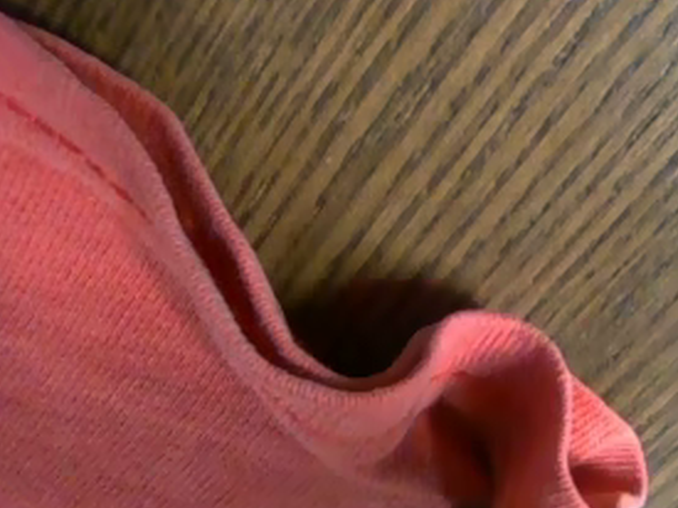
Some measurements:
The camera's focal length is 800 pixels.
Along the viewing direction, how far away is the hem at (536, 432)? Use a full sentence.
=> In this image, the depth of the hem at (536, 432) is roughly 82mm.
depth of the spot at pixel (252, 62)
Tell me briefly.
=> The depth at the spot at pixel (252, 62) is 75mm.
Tell me the distance between the camera and the spot at pixel (427, 282). Use a full sentence.
=> Looking through the camera, the spot at pixel (427, 282) is about 81mm away.
How far is the spot at pixel (80, 225) from where the picture was taken? Tell me briefly.
=> The spot at pixel (80, 225) is at a depth of 85mm.
From the camera, how far is the spot at pixel (366, 351)? Use a full sentence.
=> The picture puts the spot at pixel (366, 351) at a depth of 86mm.
What's the distance to the spot at pixel (445, 131) from the camera position? Use a full sentence.
=> The distance from the camera to the spot at pixel (445, 131) is 74mm.
